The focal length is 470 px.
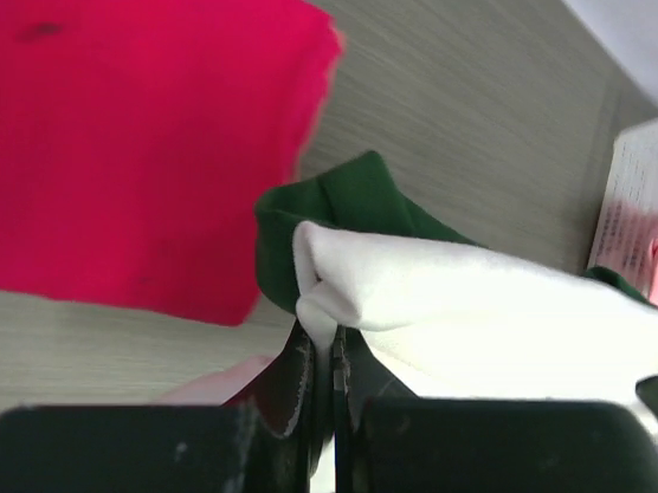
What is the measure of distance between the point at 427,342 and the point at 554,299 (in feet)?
0.238

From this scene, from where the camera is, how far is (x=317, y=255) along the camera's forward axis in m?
0.133

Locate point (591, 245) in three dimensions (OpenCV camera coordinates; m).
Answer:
(0.419, -0.002, 0.729)

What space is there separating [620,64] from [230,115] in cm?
70.4

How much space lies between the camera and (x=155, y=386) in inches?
14.04

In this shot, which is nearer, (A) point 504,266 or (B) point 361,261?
(B) point 361,261

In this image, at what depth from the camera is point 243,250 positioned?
0.298 meters

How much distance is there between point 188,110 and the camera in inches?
10.63

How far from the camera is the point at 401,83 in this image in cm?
46.3

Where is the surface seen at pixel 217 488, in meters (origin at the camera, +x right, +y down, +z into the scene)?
(-0.007, 0.016, 0.030)

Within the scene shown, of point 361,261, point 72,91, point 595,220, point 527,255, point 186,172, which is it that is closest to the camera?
point 361,261

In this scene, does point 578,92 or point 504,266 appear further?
point 578,92

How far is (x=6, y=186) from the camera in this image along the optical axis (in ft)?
0.785

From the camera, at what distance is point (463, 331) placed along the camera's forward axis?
181 mm

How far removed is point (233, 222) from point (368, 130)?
20.6 centimetres

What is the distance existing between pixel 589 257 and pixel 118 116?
70.1 centimetres

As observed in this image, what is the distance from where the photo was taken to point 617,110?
72.6 centimetres

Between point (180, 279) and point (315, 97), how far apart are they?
157 millimetres

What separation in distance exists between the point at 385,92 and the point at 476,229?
207 millimetres

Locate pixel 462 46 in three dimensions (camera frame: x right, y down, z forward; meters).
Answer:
(0.145, -0.217, 0.506)

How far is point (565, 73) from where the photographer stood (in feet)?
2.058

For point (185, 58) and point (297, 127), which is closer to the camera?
point (185, 58)

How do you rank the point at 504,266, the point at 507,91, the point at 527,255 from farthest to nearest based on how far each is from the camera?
the point at 527,255
the point at 507,91
the point at 504,266
